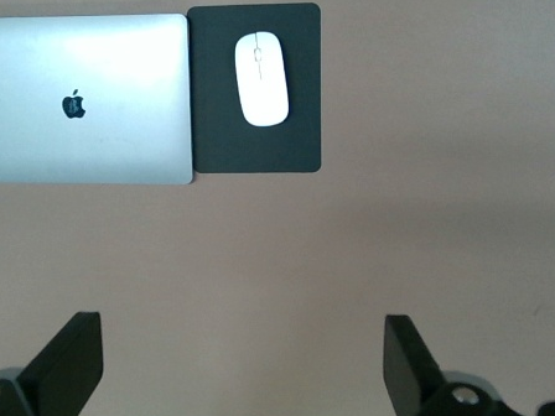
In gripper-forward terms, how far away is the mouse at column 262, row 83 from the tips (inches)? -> Around 16.7 inches
